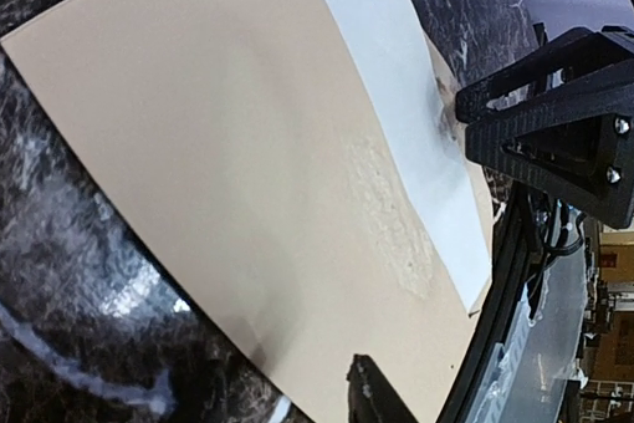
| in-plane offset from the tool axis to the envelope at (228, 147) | Left by 0.01 metres, up by 0.05 metres. |
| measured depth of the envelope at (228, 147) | 0.10 metres. |
